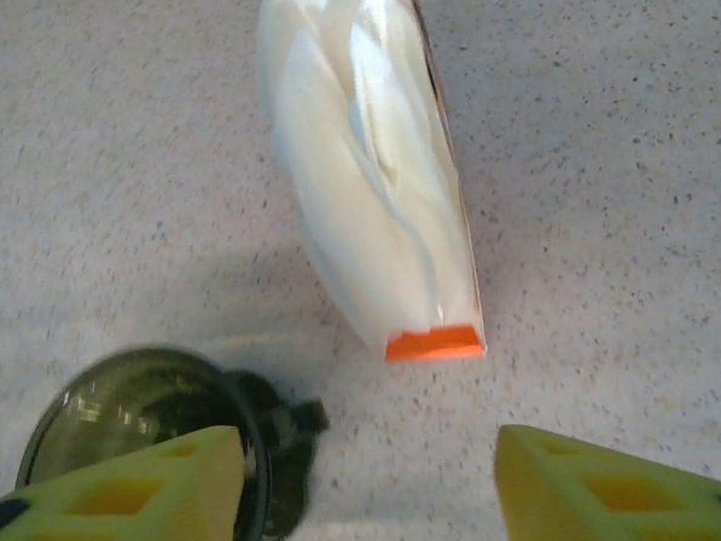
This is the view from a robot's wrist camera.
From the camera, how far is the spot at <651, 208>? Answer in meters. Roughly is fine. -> About 0.25 m
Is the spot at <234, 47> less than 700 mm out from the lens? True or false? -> True
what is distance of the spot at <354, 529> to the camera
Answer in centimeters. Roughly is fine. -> About 23 cm
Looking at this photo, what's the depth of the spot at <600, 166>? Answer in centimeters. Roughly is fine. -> About 26 cm
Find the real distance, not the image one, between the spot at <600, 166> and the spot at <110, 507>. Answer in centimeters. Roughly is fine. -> About 27 cm
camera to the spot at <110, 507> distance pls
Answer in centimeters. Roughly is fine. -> About 7 cm
